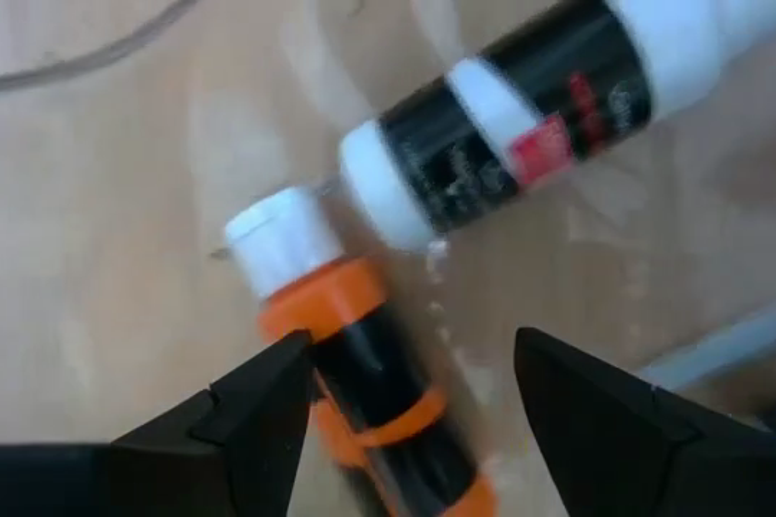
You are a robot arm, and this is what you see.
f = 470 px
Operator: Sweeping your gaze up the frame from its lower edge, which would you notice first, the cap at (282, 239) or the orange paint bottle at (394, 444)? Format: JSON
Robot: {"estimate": "the orange paint bottle"}
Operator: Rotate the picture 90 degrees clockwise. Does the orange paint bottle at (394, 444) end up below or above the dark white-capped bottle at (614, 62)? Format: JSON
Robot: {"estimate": "above"}
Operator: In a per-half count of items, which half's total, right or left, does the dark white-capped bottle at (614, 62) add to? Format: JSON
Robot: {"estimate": "right"}
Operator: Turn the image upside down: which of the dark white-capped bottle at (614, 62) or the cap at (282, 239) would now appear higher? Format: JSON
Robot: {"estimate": "the cap"}
